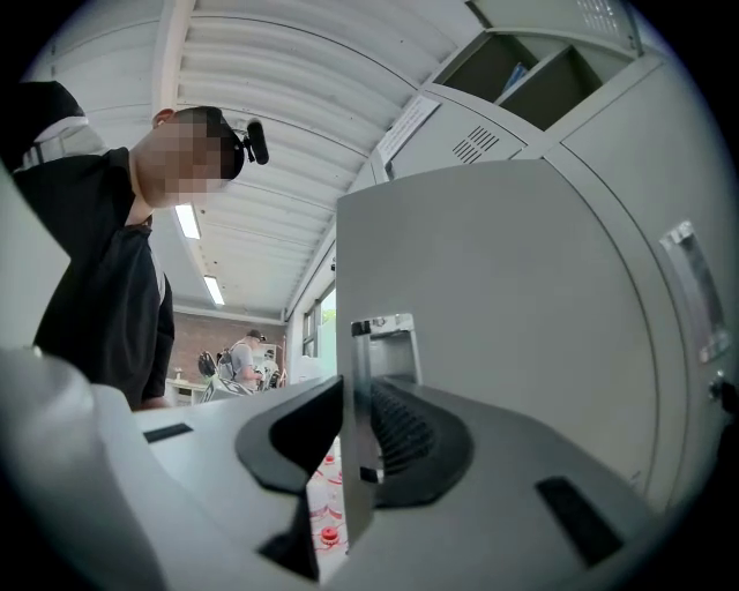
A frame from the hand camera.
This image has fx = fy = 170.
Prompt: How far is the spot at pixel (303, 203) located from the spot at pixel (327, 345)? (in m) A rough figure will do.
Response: The 3D distance between the spot at pixel (303, 203) and the spot at pixel (327, 345) comes to 2.1m.

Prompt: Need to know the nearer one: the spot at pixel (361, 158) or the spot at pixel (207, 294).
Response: Between the spot at pixel (361, 158) and the spot at pixel (207, 294), the lens is nearest to the spot at pixel (361, 158).

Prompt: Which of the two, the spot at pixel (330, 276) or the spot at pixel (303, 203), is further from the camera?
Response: In this photo, of the spot at pixel (330, 276) and the spot at pixel (303, 203), the more distant one is the spot at pixel (330, 276).

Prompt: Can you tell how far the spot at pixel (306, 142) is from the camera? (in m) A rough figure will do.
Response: From the viewpoint of this photo, the spot at pixel (306, 142) is 1.2m away.

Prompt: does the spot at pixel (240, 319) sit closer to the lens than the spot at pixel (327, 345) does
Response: no

